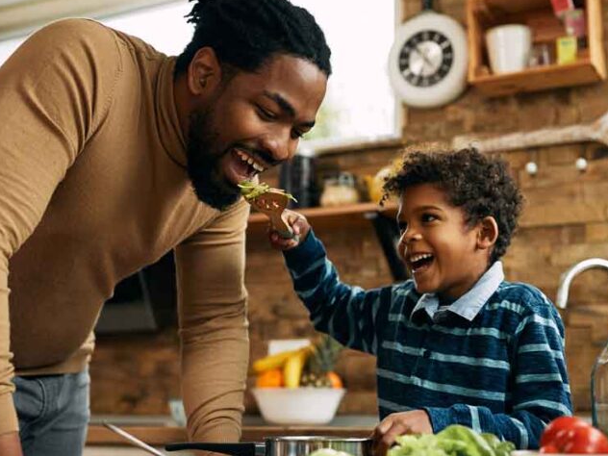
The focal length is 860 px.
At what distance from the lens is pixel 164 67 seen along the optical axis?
4.82ft

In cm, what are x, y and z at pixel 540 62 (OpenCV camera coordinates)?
(82, -58, 295)

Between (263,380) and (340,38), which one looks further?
(340,38)

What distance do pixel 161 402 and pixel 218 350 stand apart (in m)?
2.07

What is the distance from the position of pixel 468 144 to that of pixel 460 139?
108 cm

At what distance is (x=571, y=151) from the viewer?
2957 mm

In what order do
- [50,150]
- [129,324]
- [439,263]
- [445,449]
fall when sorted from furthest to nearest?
1. [129,324]
2. [439,263]
3. [50,150]
4. [445,449]

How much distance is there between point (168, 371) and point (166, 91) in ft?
7.52

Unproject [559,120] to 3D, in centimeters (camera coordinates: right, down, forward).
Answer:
(90, -38, 298)

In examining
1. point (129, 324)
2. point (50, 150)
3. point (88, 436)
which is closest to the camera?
point (50, 150)

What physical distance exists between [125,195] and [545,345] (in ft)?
2.56

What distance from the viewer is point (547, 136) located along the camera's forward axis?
9.73ft

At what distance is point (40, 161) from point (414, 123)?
7.30 feet

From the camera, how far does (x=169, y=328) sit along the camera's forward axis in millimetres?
3593

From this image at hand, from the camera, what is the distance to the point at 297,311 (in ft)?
11.1

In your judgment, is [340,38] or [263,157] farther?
[340,38]

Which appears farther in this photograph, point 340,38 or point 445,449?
point 340,38

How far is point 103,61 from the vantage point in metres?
1.32

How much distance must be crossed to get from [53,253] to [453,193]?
2.63 ft

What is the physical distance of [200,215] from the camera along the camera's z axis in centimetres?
157

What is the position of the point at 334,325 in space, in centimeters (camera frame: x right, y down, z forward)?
(7, 22, 195)

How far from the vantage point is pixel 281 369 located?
10.0ft

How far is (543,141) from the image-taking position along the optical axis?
2.98 meters
